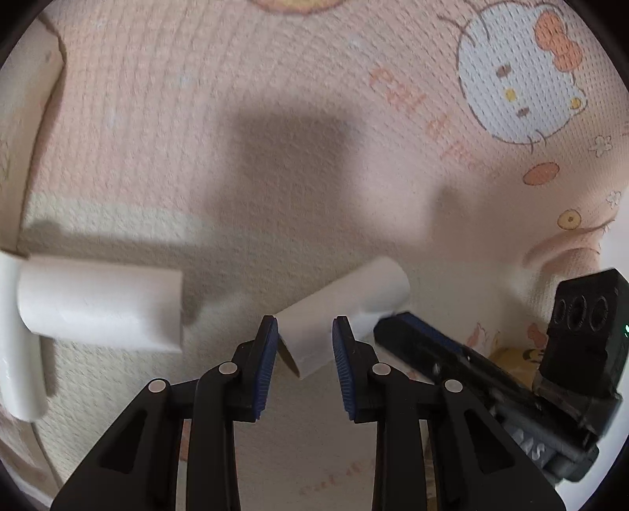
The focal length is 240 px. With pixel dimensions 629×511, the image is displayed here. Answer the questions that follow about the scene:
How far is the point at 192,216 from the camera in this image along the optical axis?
136mm

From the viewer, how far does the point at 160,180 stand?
0.118 m

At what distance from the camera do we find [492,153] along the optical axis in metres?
0.168

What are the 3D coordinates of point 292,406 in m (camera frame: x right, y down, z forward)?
(-0.014, 0.114, 0.166)

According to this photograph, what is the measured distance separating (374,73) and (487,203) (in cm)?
22.9

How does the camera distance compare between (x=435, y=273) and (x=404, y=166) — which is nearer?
(x=404, y=166)

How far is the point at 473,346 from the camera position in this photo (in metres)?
0.298

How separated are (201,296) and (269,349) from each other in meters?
0.072

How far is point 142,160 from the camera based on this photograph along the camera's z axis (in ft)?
0.342

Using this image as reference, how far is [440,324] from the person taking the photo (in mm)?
248

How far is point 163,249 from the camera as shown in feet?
0.430

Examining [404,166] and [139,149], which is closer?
[139,149]

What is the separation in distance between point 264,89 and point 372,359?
13.6 centimetres

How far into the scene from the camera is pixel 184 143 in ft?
0.358

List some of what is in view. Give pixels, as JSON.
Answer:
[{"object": "white paper tube", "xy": [338, 311]}]

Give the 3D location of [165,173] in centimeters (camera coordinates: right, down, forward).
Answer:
(-8.5, -5.2, 11.7)

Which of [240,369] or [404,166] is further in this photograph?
[404,166]

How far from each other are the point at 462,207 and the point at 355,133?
0.556 feet
